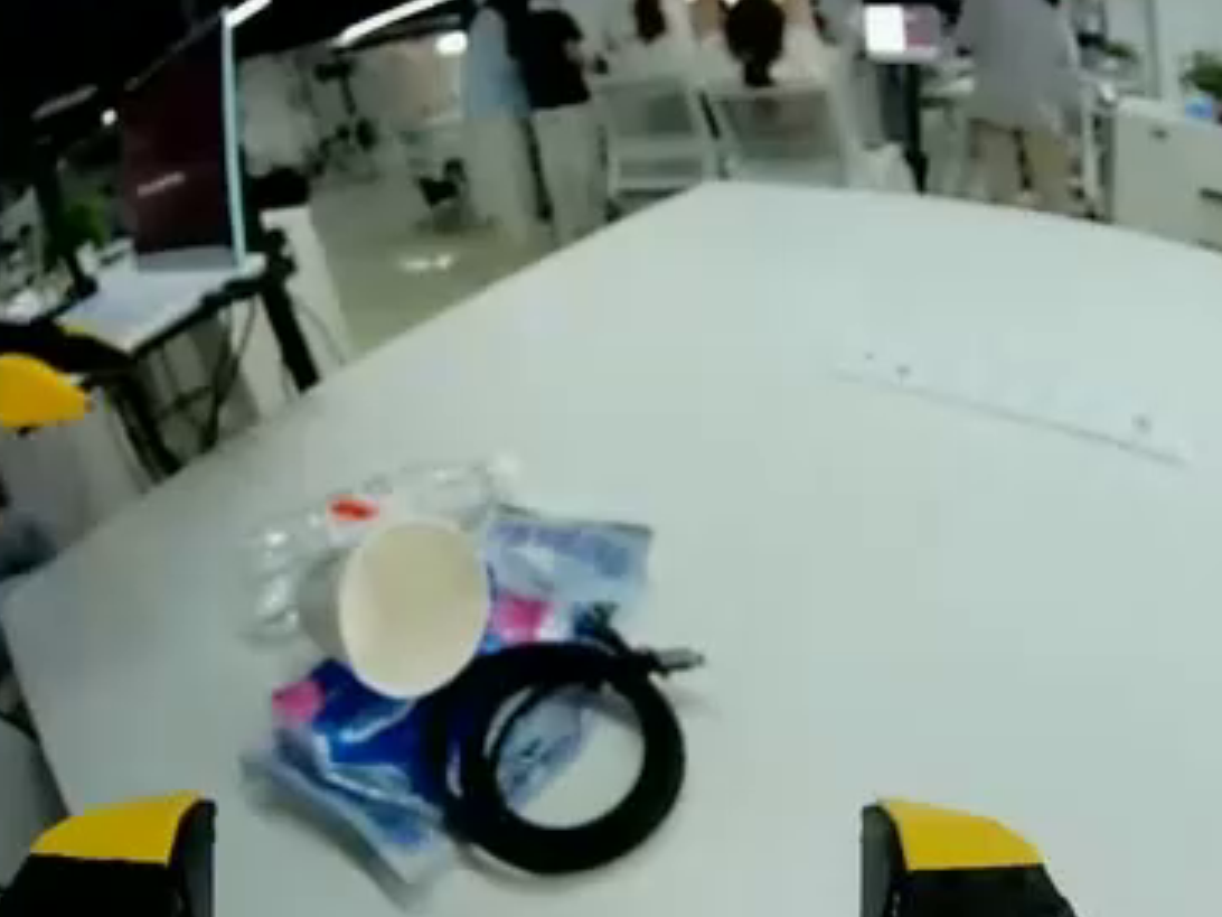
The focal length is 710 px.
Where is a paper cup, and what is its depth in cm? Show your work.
Location: (394, 606)
Endpoints: (344, 661), (468, 537)
Span in pixels = sqrt((468 - 344)**2 + (661 - 537)**2) = 175 px
True span ~ 7.2 cm
Distance = focal length * true span / span in pixels = 710 * 7.2 / 175 = 29.2 cm
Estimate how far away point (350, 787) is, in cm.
26.2
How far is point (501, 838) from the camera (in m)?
0.25
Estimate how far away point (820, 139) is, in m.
1.86
